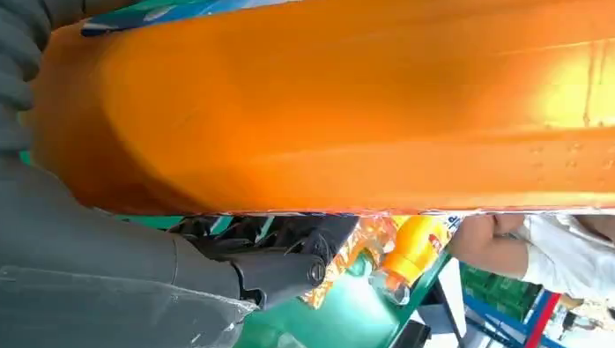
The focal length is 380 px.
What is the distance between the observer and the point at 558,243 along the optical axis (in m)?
0.758

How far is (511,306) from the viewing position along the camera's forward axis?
2526mm

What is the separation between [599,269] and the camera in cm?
74.9

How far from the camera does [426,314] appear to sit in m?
0.815

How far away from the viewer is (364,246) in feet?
1.725

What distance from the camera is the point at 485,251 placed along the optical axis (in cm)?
77.6

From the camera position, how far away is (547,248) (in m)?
0.765

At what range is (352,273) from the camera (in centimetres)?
53.6

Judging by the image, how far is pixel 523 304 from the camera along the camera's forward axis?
2501mm
